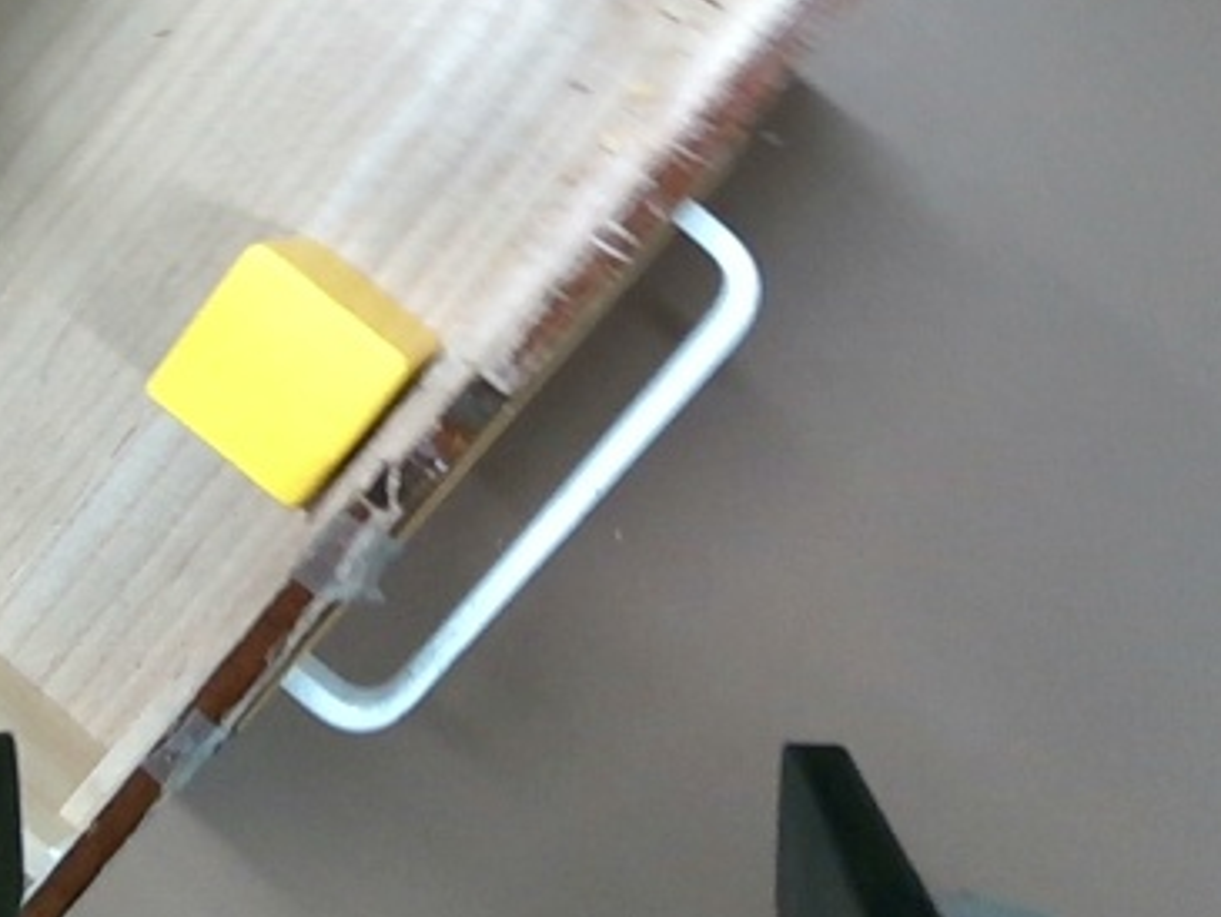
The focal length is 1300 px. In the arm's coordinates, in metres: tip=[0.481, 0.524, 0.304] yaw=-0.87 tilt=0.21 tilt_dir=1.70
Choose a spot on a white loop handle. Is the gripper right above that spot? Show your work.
White loop handle: at (359, 707)
Spot straight below the gripper: (567, 537)
Gap right in the image ≈ -0.054 m
Gap up in the image ≈ -0.045 m
Image right, in the arm's axes = (cos(yaw), sin(yaw)) = (cos(-0.87), sin(-0.87)) = (0.645, -0.764)
Image up, in the arm's axes = (-sin(yaw), cos(yaw)) = (0.764, 0.645)
Move = gap right · image right + gap up · image up = -0.054 · (0.645, -0.764) + (-0.045) · (0.764, 0.645) = (-0.069, 0.012) m
Goal = tip + move = (0.481, 0.524) + (-0.069, 0.012) = (0.412, 0.536) m
Distance to move = √((-0.069)² + 0.012²) = 0.070 m
Lined up (within 0.02 m)? 0.070 ≥ 0.02, so no
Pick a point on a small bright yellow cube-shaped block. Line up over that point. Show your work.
Small bright yellow cube-shaped block: at (292, 363)
Spot straight below the gripper: (567, 537)
Gap right in the image ≈ -0.063 m
Gap up in the image ≈ 0.046 m
Image right, in the arm's axes = (cos(yaw), sin(yaw)) = (cos(-0.87), sin(-0.87)) = (0.645, -0.764)
Image up, in the arm's axes = (-sin(yaw), cos(yaw)) = (0.764, 0.645)
Move = gap right · image right + gap up · image up = -0.063 · (0.645, -0.764) + 0.046 · (0.764, 0.645) = (-0.005, 0.078) m
Goal = tip + move = (0.481, 0.524) + (-0.005, 0.078) = (0.476, 0.602) m
Distance to move = √((-0.005)² + 0.078²) = 0.078 m
Lined up before the move (within 0.02 m)? 0.078 ≥ 0.02, so no
